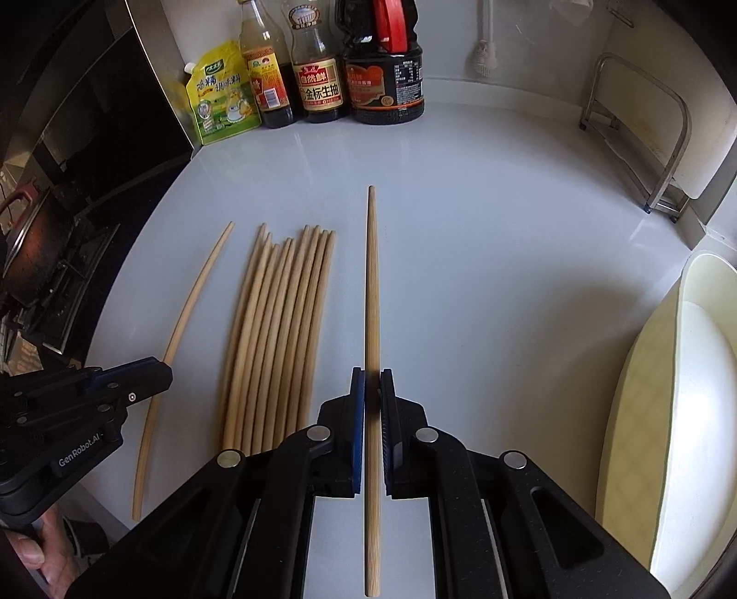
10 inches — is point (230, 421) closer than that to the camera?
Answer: yes
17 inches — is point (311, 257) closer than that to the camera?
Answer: yes
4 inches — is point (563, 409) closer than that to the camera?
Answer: no
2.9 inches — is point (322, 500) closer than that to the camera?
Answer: no
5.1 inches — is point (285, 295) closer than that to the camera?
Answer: no
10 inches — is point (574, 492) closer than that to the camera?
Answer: yes
